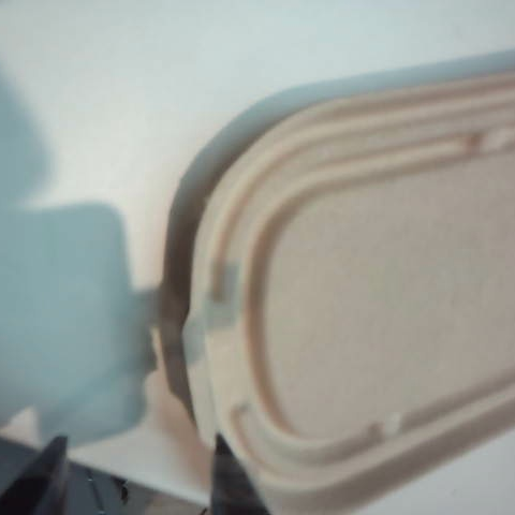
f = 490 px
The remaining forward travel before the fingers are even with the lid at x=373, y=299 is 6 centimetres.
Measured sideways from the fingers, the position of the lid at x=373, y=299 is 7 centimetres right.
